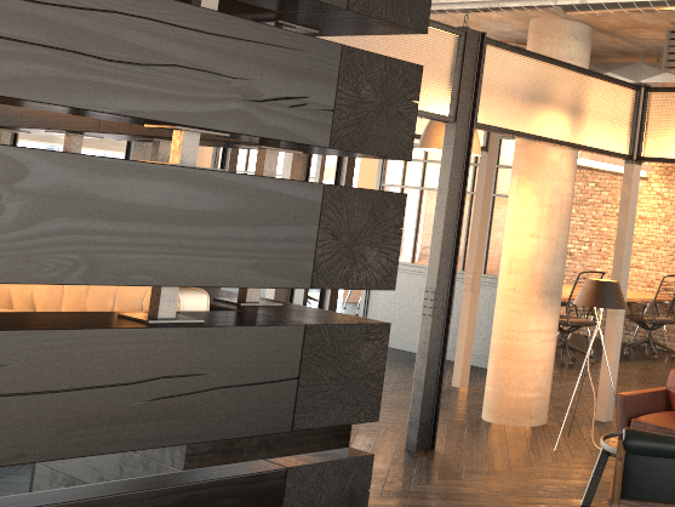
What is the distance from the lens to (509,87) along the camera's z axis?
6990mm

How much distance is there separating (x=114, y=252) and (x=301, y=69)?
0.65 metres

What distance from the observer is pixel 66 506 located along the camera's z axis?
2642mm

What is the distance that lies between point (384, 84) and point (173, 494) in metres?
1.20

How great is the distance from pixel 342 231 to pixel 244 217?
12.0 inches

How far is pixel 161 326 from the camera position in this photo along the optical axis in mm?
2728

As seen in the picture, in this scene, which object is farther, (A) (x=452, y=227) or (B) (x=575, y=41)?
(B) (x=575, y=41)

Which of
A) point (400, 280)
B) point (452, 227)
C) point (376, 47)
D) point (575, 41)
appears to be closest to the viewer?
point (376, 47)

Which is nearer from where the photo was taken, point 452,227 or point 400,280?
point 452,227

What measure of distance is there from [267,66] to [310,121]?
0.63 feet

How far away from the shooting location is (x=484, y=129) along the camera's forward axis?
6.83 meters

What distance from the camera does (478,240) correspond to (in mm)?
9211

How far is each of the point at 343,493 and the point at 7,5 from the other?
1538 mm

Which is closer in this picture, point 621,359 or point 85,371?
point 85,371

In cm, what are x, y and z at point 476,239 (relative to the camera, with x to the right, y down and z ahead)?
(119, -11, 921)

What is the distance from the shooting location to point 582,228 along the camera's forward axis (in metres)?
14.3

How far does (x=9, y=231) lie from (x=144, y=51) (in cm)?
49

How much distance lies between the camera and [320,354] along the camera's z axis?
3.01 m

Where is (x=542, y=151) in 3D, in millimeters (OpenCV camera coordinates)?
(1461, -759, 7597)

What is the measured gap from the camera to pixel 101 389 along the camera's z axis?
265 centimetres

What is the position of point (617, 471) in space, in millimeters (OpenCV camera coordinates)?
(1016, 837, 3773)

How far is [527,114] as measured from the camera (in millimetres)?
7129

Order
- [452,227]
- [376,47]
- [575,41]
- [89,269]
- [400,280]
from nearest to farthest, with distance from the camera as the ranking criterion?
1. [89,269]
2. [376,47]
3. [452,227]
4. [575,41]
5. [400,280]
